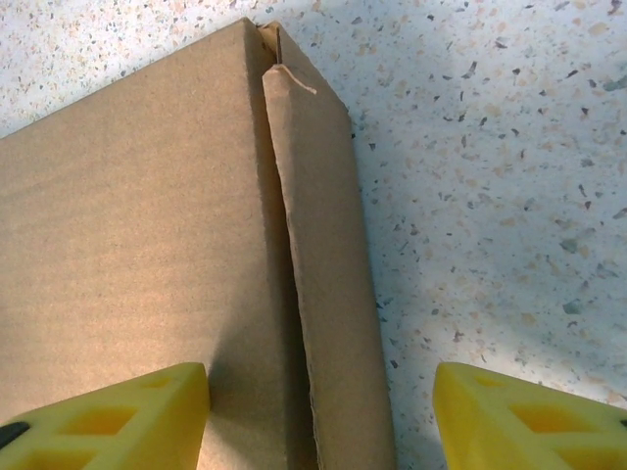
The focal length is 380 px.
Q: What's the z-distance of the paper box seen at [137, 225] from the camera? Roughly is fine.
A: In camera coordinates, the paper box seen at [137, 225] has a depth of 4in.
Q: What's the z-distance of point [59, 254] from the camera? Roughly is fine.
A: In camera coordinates, point [59, 254] has a depth of 5in.
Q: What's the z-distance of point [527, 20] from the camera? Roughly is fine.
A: In camera coordinates, point [527, 20] has a depth of 4in.
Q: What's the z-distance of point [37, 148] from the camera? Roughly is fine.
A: In camera coordinates, point [37, 148] has a depth of 5in.
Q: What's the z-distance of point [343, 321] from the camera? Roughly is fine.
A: In camera coordinates, point [343, 321] has a depth of 4in.
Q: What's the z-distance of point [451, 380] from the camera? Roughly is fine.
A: In camera coordinates, point [451, 380] has a depth of 3in.
